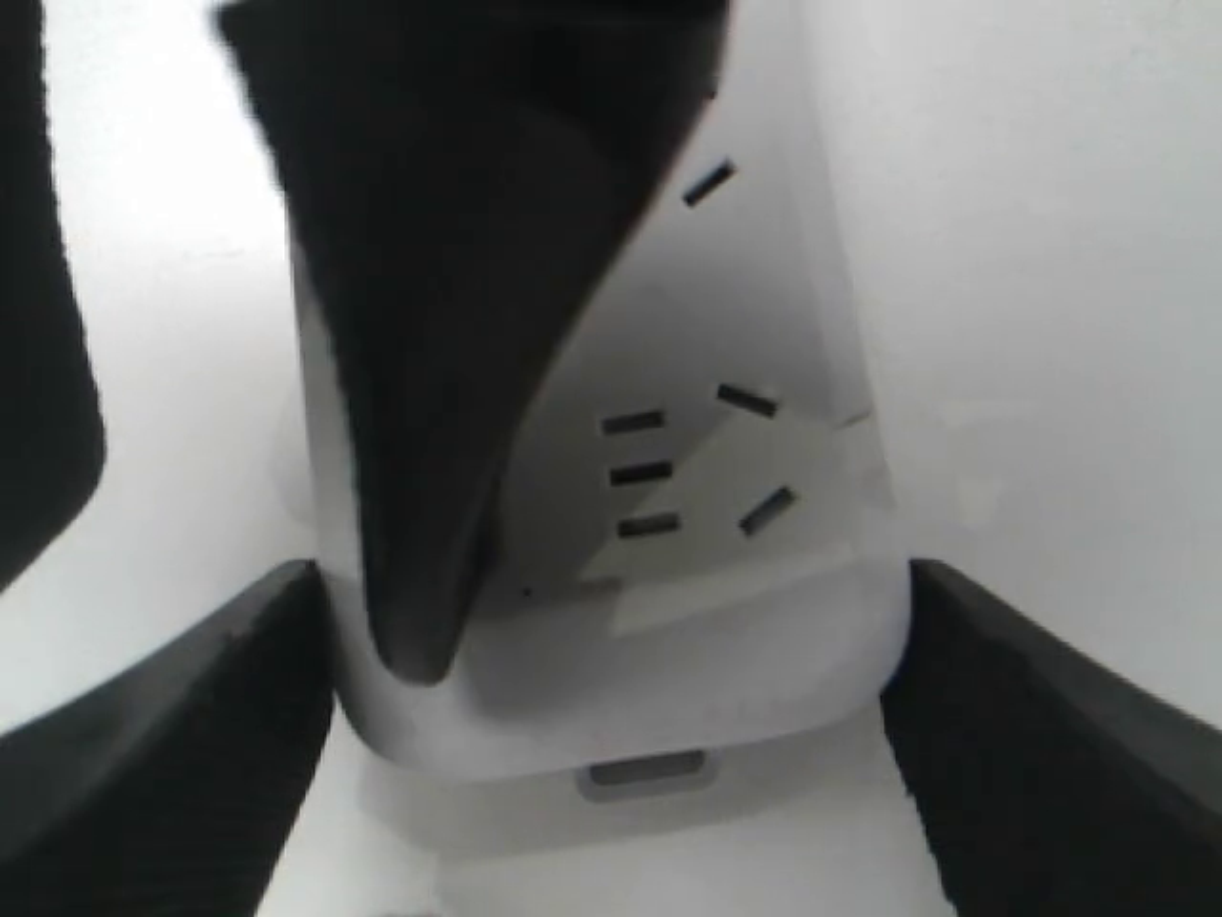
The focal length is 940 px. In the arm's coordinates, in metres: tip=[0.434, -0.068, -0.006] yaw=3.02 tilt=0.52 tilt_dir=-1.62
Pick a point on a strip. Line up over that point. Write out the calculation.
Strip: at (768, 511)
Going straight down, the gripper lands at: (620, 666)
Error right in the image ≈ 0.017 m
Error up in the image ≈ 0.019 m
Image right, in the arm's axes = (cos(yaw), sin(yaw)) = (cos(3.02), sin(3.02)) = (-0.993, 0.121)
Image up, in the arm's axes = (-sin(yaw), cos(yaw)) = (-0.121, -0.993)
Move = error right × image right + error up × image up = 0.017 × (-0.993, 0.121) + 0.019 × (-0.121, -0.993) = (-0.019, -0.017) m
Target = tip + move = (0.434, -0.068) + (-0.019, -0.017) = (0.415, -0.085) m
Length of the move = √((-0.019)² + (-0.017)²) = 0.025 m
Already lined up (within 0.02 m)? 0.025 ≥ 0.02, so no
